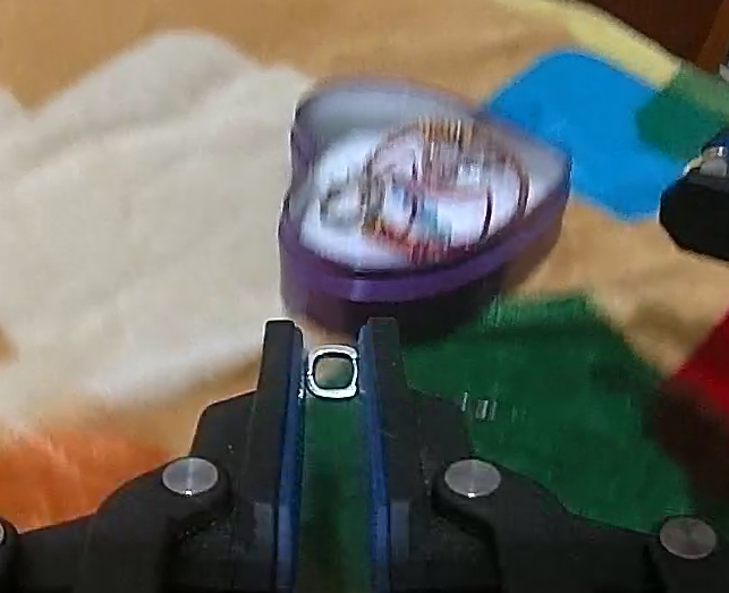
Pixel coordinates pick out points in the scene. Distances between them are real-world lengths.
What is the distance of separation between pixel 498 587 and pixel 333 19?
307 mm

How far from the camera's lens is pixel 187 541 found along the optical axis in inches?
3.10

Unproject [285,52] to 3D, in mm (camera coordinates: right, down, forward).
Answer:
(-37, -113, 310)

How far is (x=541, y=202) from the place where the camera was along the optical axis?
8.64 inches

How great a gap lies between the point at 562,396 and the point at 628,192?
0.10 meters

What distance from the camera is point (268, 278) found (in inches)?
9.32

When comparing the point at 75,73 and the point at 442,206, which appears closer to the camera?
the point at 442,206

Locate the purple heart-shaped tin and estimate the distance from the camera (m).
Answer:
(425, 211), 0.233 m

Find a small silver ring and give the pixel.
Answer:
(331, 373)

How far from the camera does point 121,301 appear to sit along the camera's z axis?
22.6 centimetres

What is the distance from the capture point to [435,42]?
0.32 meters

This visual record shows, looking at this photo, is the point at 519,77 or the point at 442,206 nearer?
the point at 442,206

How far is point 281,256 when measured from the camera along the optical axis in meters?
0.22

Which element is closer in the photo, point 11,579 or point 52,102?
point 11,579

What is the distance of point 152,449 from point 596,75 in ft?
0.87

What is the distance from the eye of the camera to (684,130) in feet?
0.99

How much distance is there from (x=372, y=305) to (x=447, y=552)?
13.2cm

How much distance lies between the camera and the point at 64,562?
7.3 cm

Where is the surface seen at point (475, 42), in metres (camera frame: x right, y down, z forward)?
(0.055, -0.122, 0.320)
